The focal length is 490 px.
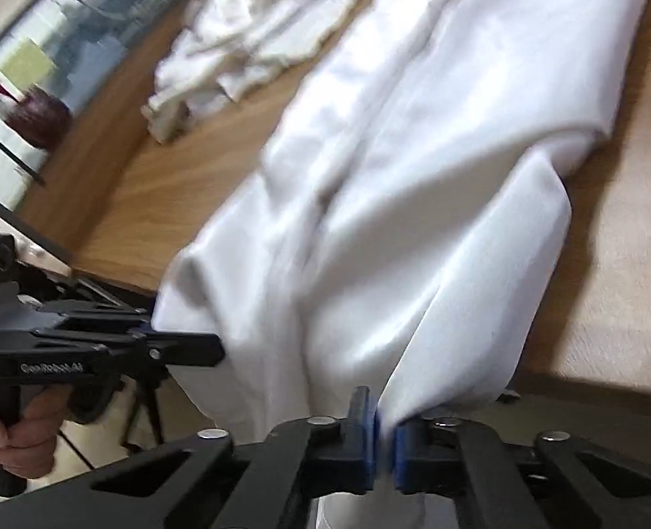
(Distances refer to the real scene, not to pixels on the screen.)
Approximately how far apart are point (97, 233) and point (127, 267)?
25.8 centimetres

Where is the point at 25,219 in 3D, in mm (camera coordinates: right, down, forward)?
(-495, -77, 716)

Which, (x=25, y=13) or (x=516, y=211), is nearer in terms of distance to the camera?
(x=516, y=211)

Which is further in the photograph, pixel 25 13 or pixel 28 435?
pixel 25 13

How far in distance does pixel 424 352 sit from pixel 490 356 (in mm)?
18

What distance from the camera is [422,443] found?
0.100 meters

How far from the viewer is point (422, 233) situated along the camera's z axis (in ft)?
0.648

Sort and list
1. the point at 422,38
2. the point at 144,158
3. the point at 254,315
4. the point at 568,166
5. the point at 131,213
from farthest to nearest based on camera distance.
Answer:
the point at 144,158 → the point at 131,213 → the point at 422,38 → the point at 254,315 → the point at 568,166

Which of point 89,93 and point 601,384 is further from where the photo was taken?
point 89,93

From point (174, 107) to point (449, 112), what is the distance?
1.710 ft

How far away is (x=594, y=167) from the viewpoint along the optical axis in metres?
0.175

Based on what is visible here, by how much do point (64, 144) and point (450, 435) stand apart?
0.833 m

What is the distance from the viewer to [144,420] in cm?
186.2

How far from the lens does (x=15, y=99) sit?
0.677m

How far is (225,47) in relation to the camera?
646 millimetres

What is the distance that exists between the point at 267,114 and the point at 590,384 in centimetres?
39.3

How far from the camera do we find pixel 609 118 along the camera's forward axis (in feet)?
0.550

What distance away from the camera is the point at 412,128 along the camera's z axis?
9.03 inches

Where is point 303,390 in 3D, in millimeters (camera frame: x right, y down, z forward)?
(-10, 55, 217)

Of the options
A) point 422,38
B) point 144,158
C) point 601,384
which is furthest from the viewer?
point 144,158

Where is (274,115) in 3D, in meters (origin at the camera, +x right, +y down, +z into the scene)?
(-0.048, -0.136, 0.444)

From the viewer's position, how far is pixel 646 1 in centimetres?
19.8

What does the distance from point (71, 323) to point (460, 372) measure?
21.7 centimetres
